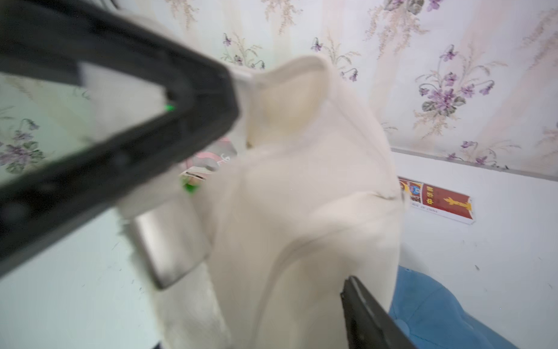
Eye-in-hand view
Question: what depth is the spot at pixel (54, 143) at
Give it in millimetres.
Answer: The estimated depth of the spot at pixel (54, 143) from the camera is 470 millimetres.

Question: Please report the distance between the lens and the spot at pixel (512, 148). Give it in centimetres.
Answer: The estimated depth of the spot at pixel (512, 148) from the camera is 41.2 centimetres.

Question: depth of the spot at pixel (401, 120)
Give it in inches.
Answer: Looking through the camera, the spot at pixel (401, 120) is about 17.8 inches away.

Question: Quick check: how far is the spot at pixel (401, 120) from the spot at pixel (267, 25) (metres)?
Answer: The distance of the spot at pixel (401, 120) from the spot at pixel (267, 25) is about 0.349 metres.

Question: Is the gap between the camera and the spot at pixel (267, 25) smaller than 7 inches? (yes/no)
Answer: no

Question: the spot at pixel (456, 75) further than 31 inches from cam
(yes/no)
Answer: no

